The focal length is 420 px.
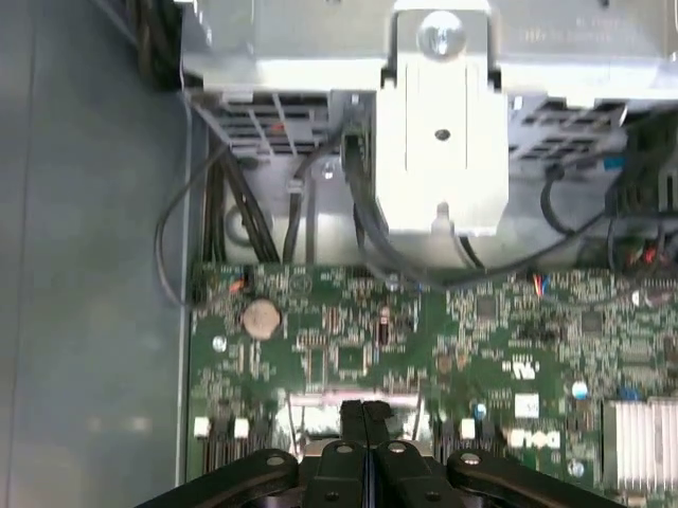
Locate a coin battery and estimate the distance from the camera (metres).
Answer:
[261,316], 0.225 metres

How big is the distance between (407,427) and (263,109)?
174 millimetres

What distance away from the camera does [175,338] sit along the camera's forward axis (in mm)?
217

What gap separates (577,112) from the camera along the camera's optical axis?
0.569 feet

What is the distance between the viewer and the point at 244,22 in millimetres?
154

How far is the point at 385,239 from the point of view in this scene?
171 millimetres

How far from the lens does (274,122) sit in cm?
19.1

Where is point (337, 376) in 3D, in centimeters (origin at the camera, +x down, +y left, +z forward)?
(6.4, -0.1, 22.9)

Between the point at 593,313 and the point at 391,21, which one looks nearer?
the point at 391,21

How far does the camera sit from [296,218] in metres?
0.248

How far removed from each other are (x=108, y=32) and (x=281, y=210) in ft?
0.406

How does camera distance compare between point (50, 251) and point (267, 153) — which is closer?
point (50, 251)

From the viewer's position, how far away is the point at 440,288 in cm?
21.3

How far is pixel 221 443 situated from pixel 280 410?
1.39 inches

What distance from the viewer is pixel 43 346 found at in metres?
0.119

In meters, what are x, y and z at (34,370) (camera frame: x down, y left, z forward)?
(0.031, 0.084, 0.116)

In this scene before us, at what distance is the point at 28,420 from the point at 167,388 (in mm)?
97

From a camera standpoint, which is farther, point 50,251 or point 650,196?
point 650,196
